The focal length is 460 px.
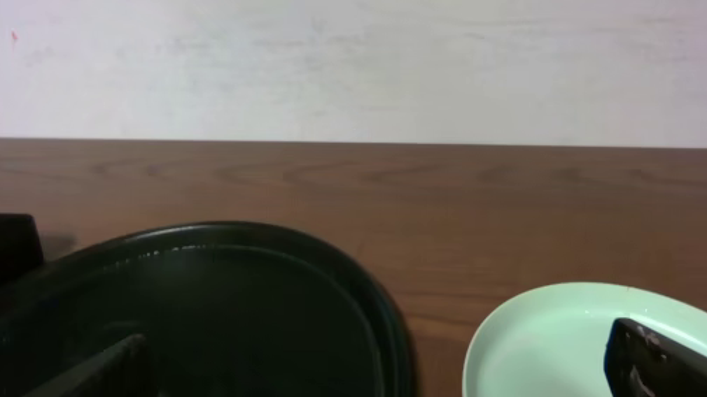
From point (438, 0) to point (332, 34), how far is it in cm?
13.5

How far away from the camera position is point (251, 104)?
641 millimetres

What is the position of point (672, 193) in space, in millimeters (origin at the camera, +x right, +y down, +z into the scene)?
(326, -5, 449)

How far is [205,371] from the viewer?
0.308m

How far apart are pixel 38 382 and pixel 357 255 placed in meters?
0.251

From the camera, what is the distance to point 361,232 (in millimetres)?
442

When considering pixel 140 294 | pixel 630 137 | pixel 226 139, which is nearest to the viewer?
pixel 140 294

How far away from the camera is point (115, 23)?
631 millimetres

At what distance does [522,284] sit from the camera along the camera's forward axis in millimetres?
356

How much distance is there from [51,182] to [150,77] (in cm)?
19.4

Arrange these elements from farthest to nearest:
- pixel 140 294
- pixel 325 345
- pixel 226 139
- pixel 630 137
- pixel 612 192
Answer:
pixel 226 139 > pixel 630 137 > pixel 612 192 > pixel 140 294 > pixel 325 345

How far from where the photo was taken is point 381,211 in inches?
18.57

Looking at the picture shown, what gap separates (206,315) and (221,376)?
0.216ft

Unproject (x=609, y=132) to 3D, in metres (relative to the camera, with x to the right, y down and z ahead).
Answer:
(0.314, -0.082, 0.544)

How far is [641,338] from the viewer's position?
0.082 meters

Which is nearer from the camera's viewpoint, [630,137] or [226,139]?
[630,137]

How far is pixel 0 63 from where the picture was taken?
71.3 centimetres

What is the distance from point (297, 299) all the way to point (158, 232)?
0.542ft

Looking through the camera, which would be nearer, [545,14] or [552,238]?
[552,238]

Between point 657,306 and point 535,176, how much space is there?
0.234m

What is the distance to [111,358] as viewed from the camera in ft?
0.273

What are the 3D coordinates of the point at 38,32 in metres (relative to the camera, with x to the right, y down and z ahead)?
(-0.457, -0.241, 0.670)

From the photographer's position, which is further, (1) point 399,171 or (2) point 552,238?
(1) point 399,171
